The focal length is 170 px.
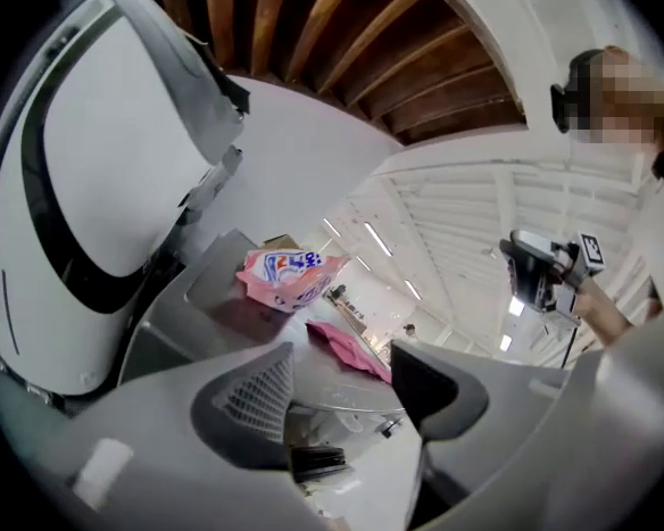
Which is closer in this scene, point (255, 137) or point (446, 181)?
point (255, 137)

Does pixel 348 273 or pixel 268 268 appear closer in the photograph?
pixel 268 268

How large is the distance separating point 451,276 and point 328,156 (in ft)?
10.76

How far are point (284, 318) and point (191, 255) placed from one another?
1.44 meters

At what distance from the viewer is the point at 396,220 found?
10.226ft

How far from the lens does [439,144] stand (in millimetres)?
1106

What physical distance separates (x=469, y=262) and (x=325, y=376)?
119.64 inches

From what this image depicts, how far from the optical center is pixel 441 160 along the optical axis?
4.029 ft

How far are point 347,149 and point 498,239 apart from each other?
79.07 inches

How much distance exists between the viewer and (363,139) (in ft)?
4.58

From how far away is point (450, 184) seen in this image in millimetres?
1583

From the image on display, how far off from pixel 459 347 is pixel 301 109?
634.1 centimetres

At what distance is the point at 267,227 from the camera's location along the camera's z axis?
4.692 ft

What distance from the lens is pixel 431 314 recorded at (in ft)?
16.95

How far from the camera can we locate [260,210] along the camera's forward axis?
4.409 ft

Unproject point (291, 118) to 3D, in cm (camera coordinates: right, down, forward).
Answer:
(-34.1, -117.7, 110.6)

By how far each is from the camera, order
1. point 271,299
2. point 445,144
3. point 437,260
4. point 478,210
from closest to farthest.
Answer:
point 271,299
point 445,144
point 478,210
point 437,260

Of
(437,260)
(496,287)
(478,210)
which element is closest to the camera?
(478,210)

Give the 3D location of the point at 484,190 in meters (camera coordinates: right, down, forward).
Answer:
(1.533, -0.755, 1.264)

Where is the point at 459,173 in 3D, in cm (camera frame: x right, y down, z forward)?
(132.0, -95.9, 137.3)

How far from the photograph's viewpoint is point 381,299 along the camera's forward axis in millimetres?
6441

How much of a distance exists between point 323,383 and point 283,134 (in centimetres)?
157.3

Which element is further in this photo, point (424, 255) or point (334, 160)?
point (424, 255)
